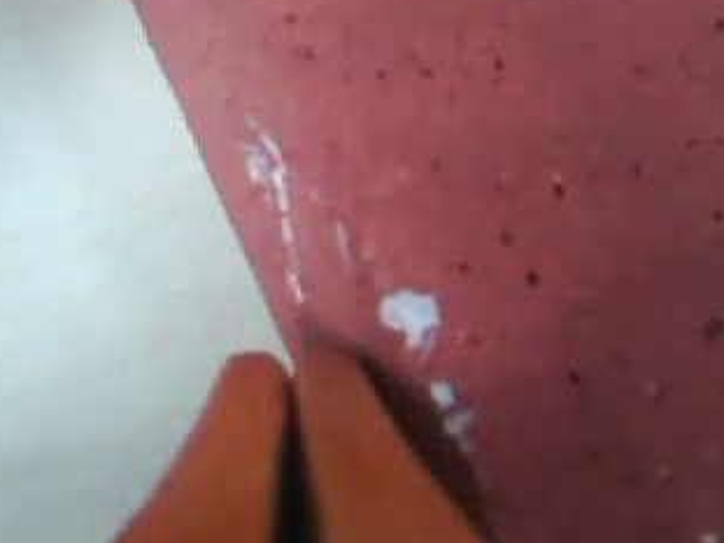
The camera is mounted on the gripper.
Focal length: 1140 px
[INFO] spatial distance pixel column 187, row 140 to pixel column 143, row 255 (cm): 1.6
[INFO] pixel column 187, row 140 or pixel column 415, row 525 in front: pixel column 415, row 525
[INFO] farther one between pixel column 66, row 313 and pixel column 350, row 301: pixel column 66, row 313
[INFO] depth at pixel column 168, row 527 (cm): 8.5
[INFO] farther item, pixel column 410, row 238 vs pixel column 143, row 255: pixel column 143, row 255
